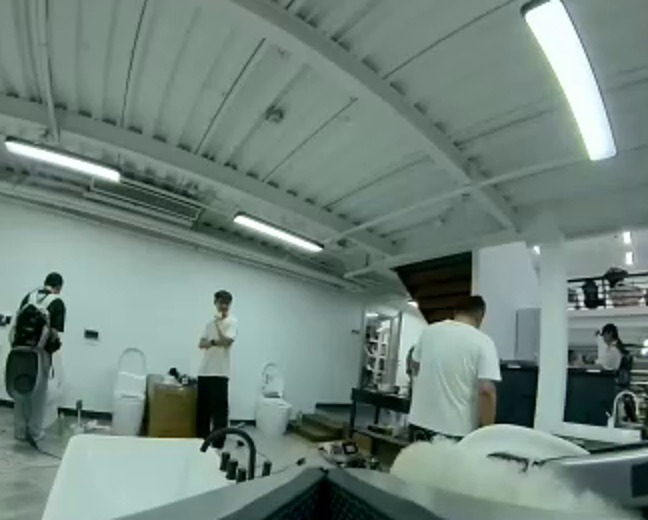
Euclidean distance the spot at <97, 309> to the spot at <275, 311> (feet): 8.2
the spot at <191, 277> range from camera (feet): 13.0
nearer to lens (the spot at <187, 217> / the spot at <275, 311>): spot at <187, 217>
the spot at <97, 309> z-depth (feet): 10.3
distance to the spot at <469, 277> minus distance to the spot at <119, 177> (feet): 4.8
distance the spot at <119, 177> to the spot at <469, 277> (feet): 13.9
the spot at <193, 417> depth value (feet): 9.3
